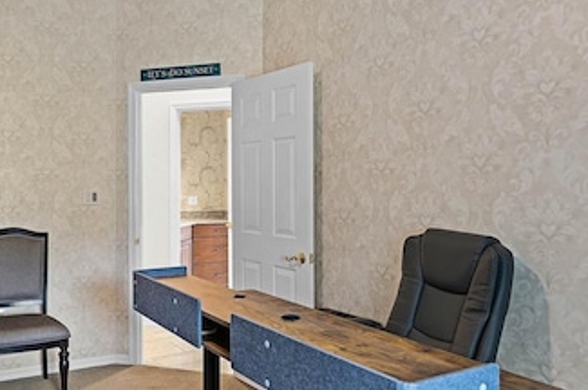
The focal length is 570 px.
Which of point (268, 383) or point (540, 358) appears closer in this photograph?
point (268, 383)

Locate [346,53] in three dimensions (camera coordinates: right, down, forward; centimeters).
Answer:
(27, -78, 321)

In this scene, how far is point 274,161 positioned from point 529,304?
5.37 feet

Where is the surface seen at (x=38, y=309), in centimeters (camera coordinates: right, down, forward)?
(-175, 79, 365)

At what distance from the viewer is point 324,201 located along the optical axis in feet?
11.2

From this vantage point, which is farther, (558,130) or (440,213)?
(440,213)

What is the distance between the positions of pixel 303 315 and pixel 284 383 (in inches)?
16.5

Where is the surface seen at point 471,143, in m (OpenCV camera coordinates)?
(0.72, -0.22, 2.58)

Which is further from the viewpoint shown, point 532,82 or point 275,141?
point 275,141

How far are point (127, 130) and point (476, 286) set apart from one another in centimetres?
271

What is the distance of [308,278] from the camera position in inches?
131

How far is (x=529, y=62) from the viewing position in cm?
235

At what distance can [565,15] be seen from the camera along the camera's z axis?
2.24 m

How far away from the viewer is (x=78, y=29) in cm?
386

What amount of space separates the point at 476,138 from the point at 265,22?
6.10 ft

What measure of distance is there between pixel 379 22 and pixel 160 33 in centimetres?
171

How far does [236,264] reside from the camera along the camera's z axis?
3848 millimetres

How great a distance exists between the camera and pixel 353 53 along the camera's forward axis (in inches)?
124

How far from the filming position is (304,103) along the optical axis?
10.8 feet

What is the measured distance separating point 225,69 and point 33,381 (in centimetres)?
250

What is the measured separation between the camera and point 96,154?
3950 millimetres

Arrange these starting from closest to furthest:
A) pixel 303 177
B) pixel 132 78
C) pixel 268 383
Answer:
pixel 268 383 → pixel 303 177 → pixel 132 78

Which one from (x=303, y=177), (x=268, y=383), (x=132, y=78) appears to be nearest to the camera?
(x=268, y=383)
